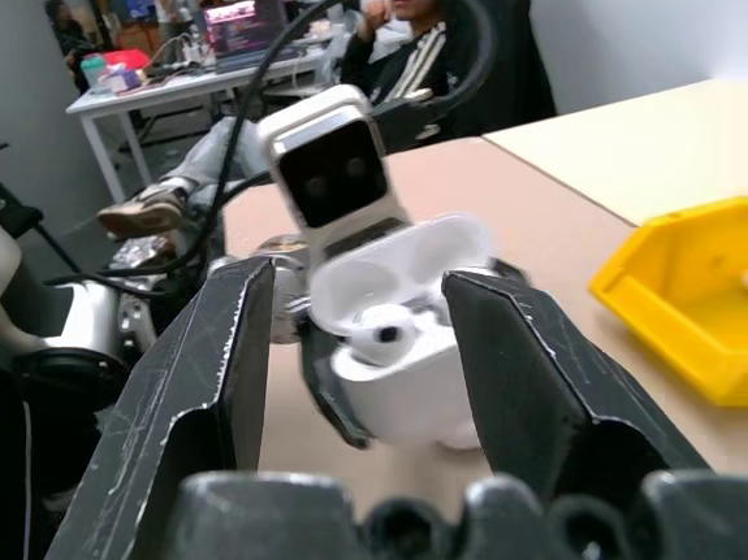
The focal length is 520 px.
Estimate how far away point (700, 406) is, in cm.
28.8
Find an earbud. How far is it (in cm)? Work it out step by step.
Position in the image: (385, 333)
Opposite edges: (351, 335), (416, 335)
Size in the image = 416 − 351 = 65 px
True size ≈ 1.7 cm
Distance from the camera = focal length × true size ÷ size in the image = 520 × 1.7 ÷ 65 = 13.6 cm
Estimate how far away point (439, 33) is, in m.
1.097
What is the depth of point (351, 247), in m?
0.222
